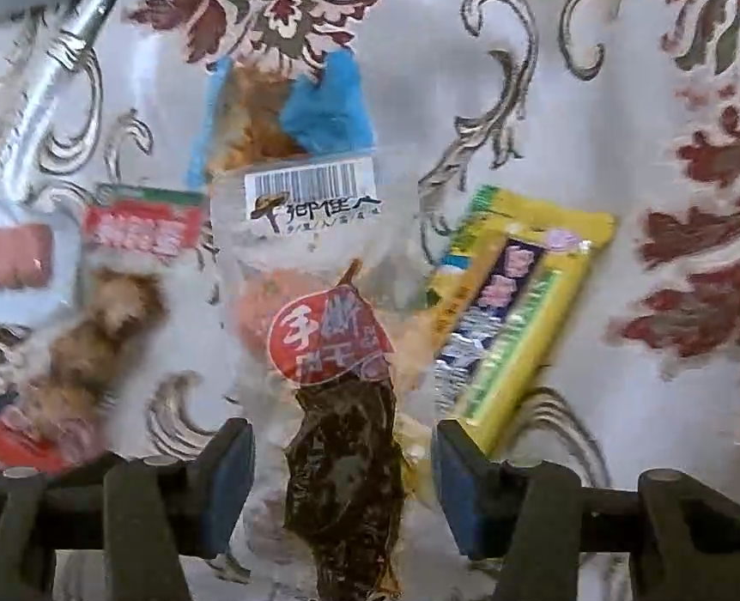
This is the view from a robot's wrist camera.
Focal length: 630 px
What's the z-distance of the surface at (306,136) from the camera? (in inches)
10.1 in

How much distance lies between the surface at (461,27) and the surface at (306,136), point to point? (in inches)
3.1 in

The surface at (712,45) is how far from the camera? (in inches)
6.9 in

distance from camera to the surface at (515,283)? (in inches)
8.3 in

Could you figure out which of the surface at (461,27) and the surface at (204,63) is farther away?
the surface at (204,63)

